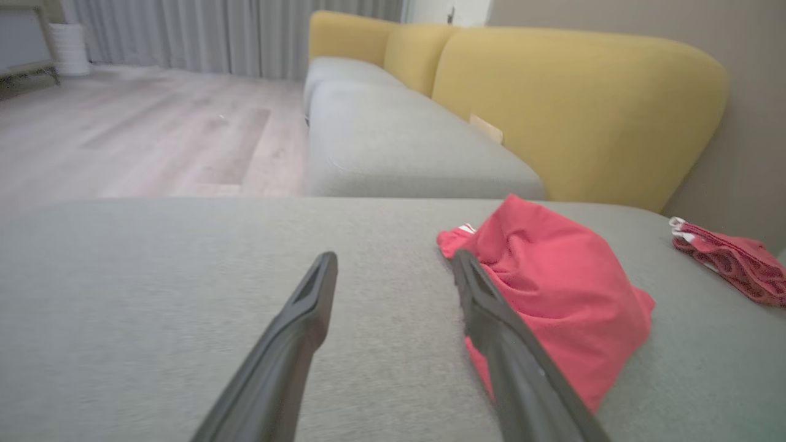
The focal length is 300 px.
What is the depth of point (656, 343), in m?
0.26
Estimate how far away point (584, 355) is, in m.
0.19
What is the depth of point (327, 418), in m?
0.18
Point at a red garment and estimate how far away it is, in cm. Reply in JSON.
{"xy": [549, 263], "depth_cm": 21.3}
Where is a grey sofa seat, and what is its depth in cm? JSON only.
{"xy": [396, 148], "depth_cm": 69.3}
